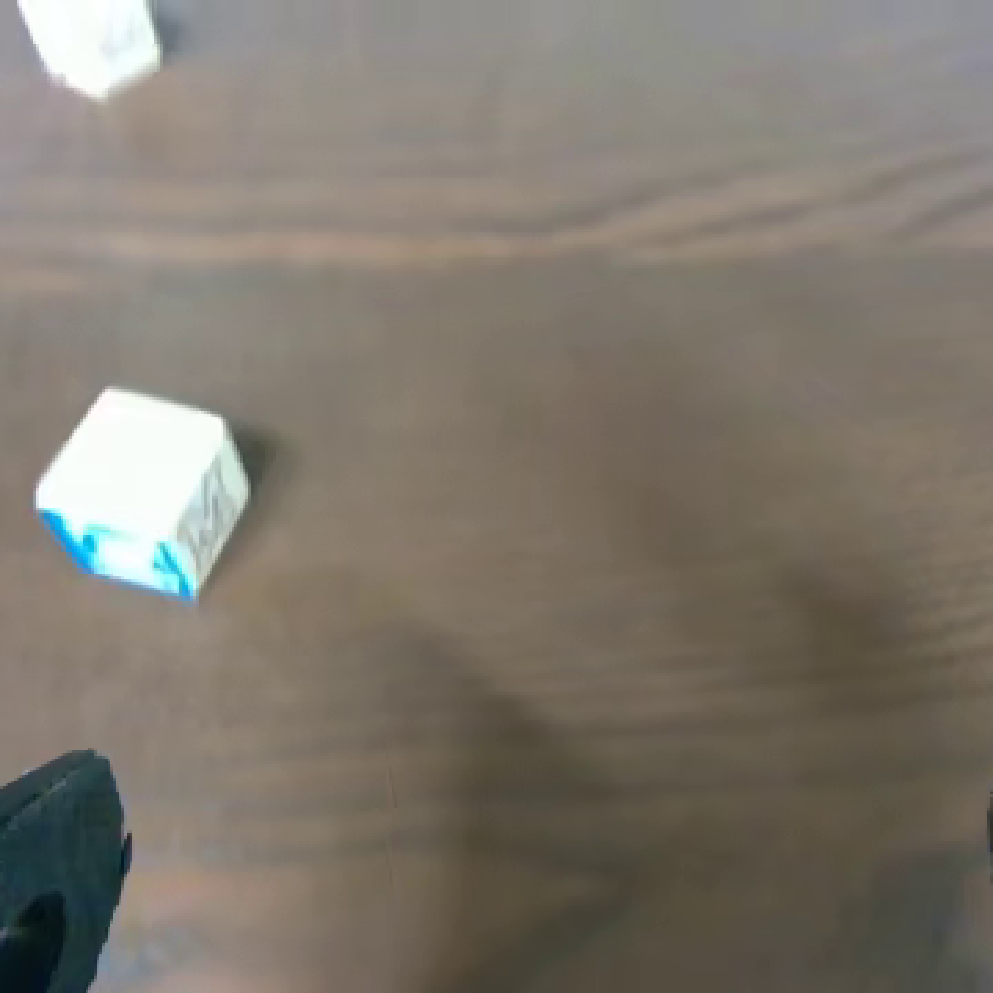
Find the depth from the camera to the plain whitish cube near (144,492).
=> 189 millimeters
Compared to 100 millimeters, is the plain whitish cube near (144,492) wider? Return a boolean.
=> false
